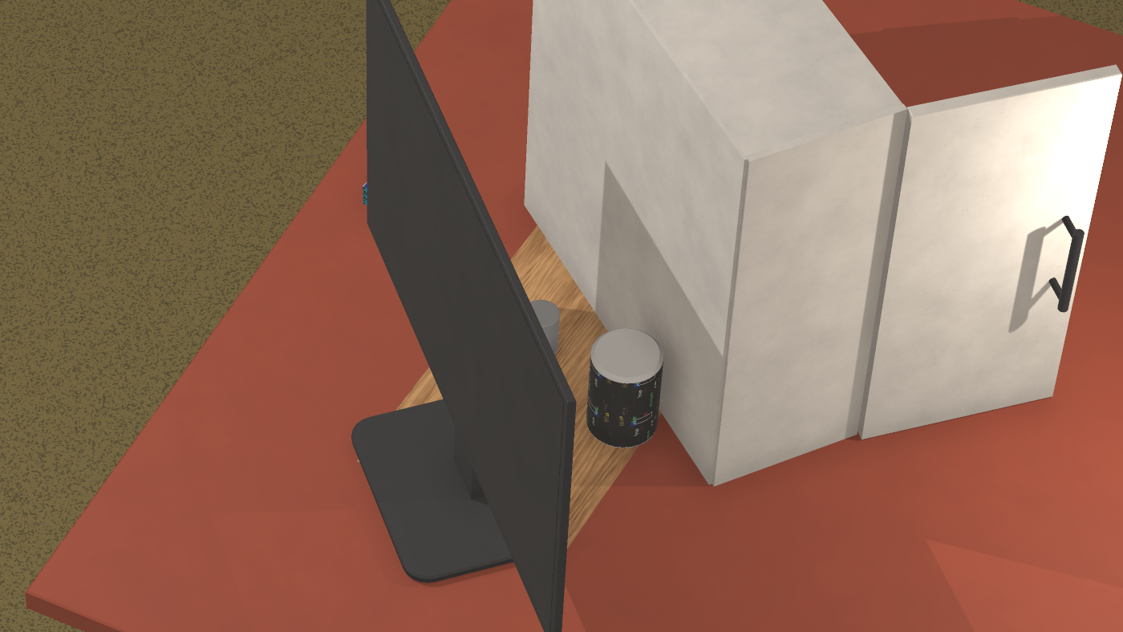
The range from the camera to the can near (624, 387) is 11.7 ft.
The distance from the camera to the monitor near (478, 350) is 11.0 ft.
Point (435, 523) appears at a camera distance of 11.7 ft.
